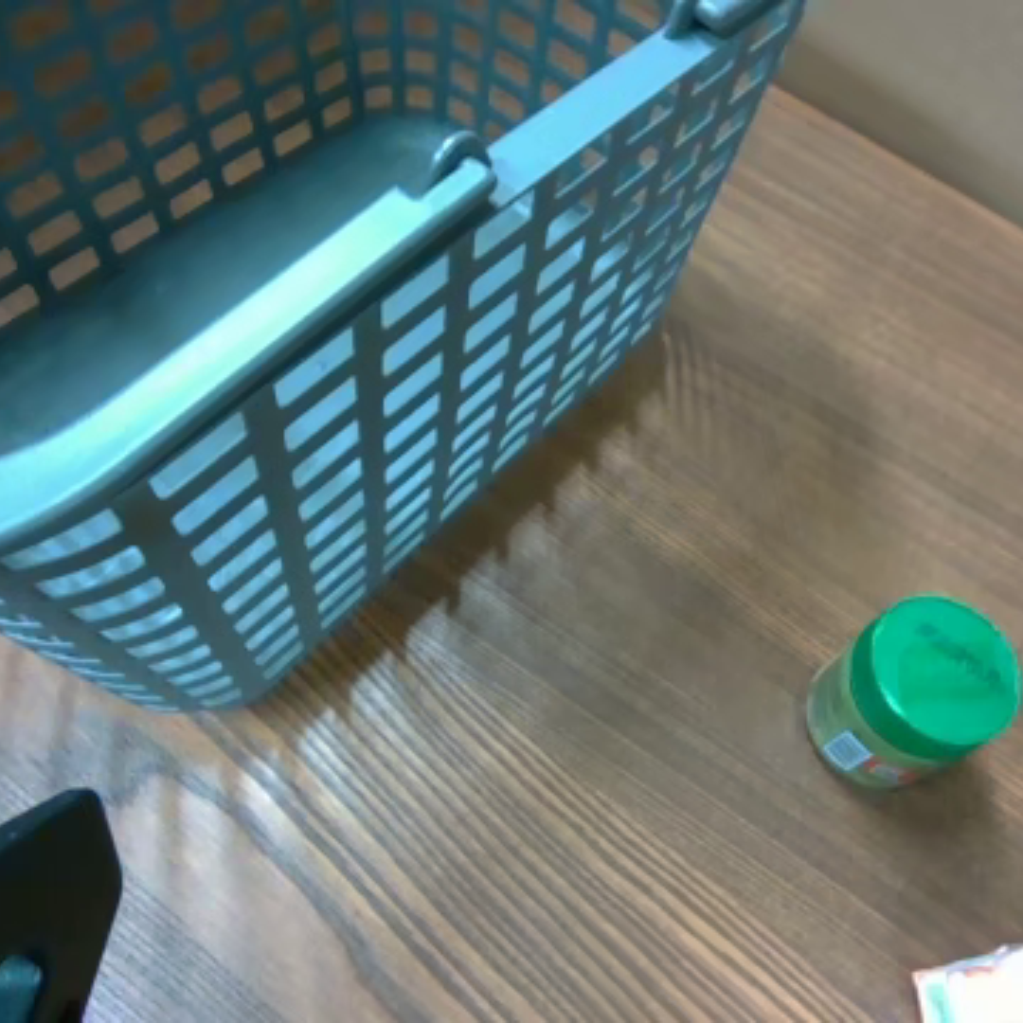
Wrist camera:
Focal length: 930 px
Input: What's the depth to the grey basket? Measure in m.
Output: about 0.506 metres
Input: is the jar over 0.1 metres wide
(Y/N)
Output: N
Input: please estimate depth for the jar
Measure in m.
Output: about 0.374 metres
